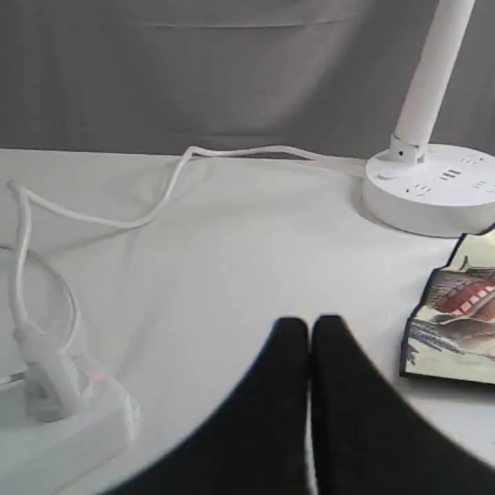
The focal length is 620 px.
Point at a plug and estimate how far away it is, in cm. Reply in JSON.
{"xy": [57, 373], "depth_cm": 32.4}
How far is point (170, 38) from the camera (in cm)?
141.0
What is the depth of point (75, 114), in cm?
151.3
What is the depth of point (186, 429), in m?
0.361
